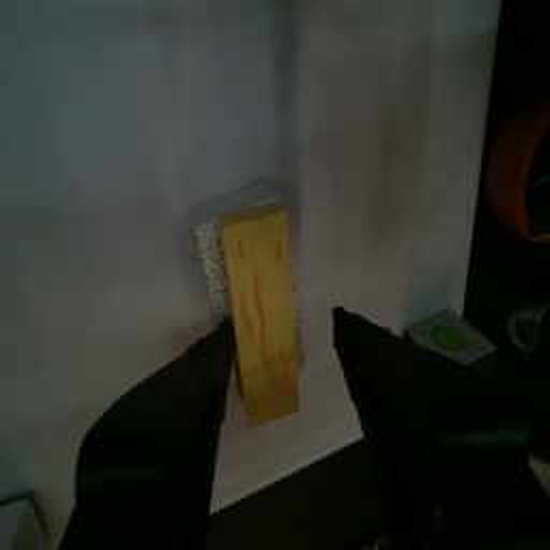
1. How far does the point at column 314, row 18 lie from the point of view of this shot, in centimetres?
12.8 centimetres
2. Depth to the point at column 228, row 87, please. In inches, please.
5.1 inches
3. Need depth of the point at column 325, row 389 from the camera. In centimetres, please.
19.1 centimetres
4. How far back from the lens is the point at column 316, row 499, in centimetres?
22.1 centimetres
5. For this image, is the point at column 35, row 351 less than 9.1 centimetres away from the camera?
no
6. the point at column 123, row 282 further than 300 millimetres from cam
no
